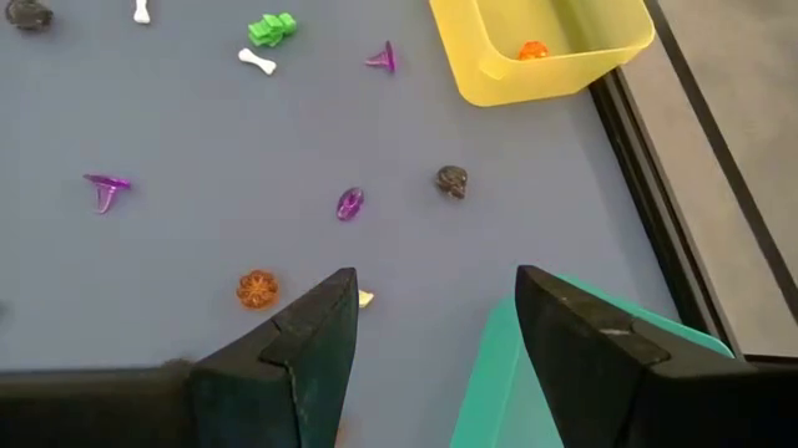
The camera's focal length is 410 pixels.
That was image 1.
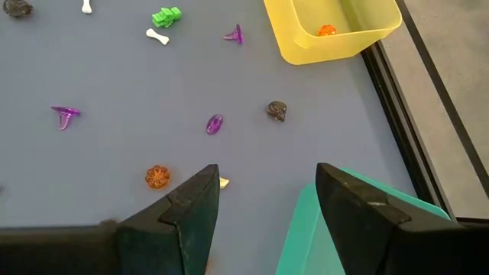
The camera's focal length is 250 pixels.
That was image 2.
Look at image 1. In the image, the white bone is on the left.
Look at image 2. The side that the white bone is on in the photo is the left.
